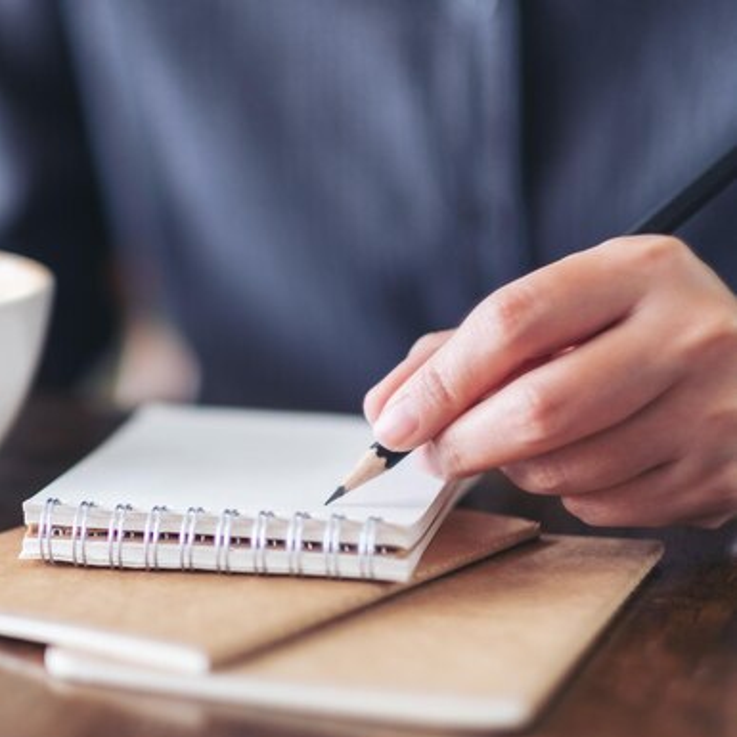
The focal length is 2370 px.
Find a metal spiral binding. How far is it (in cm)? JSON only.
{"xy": [219, 538], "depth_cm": 59.3}
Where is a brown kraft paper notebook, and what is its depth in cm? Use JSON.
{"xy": [150, 598], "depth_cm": 57.3}
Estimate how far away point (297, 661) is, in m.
0.541
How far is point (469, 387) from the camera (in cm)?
60.2
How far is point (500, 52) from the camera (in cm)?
83.1
